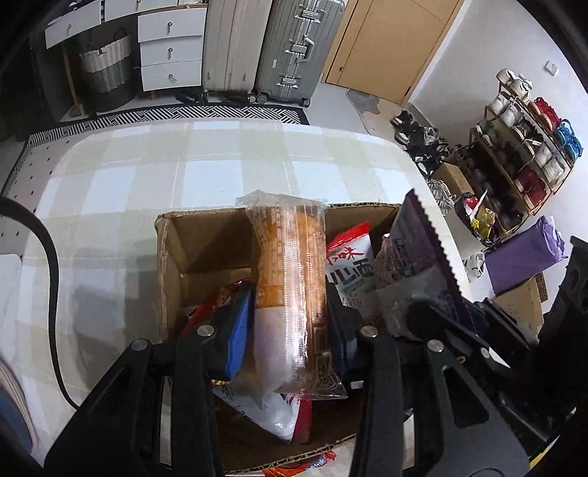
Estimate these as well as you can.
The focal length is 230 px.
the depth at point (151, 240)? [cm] 25.0 cm
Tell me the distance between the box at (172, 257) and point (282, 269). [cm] 10.3 cm
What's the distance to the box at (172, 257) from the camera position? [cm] 16.3 cm
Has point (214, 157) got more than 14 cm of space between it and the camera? yes
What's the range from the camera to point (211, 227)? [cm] 16.7 cm
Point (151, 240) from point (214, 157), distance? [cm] 17.4 cm
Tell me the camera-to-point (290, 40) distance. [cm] 102.1 cm
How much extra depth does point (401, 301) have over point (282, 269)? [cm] 2.1 cm
